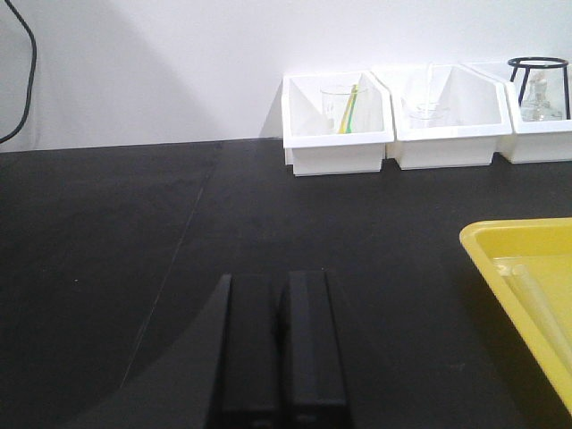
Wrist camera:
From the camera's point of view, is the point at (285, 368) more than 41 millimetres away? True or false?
True.
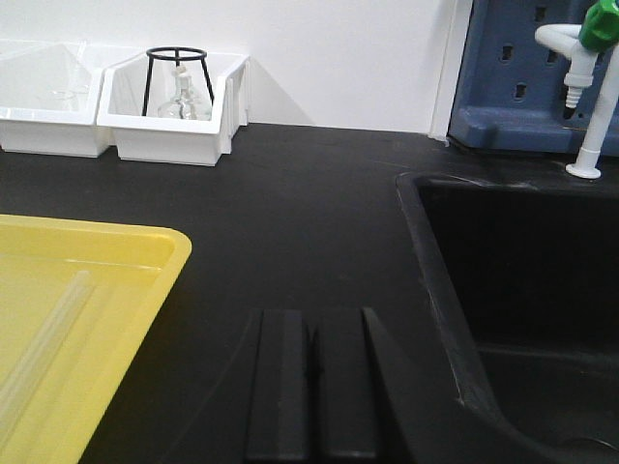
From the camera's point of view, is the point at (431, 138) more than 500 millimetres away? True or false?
True.
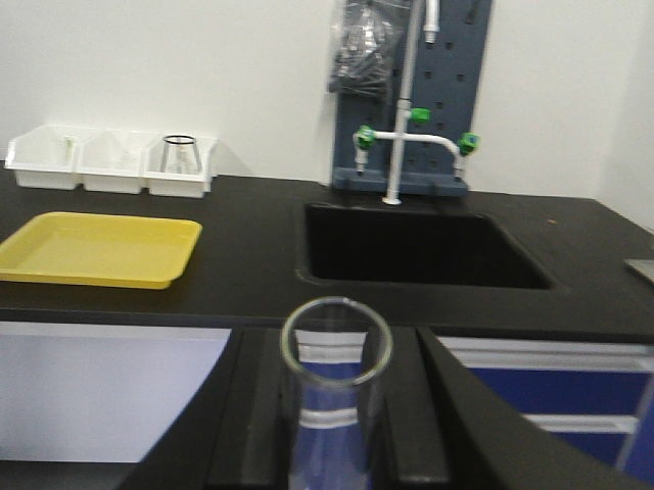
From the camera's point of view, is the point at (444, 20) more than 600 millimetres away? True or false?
True.
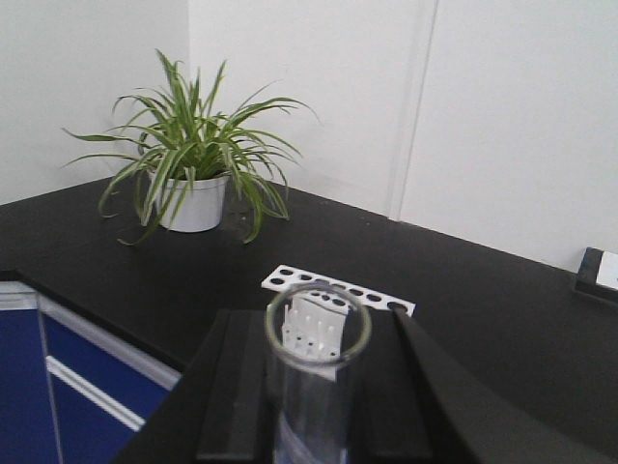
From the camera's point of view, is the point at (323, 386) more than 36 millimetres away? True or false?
True.
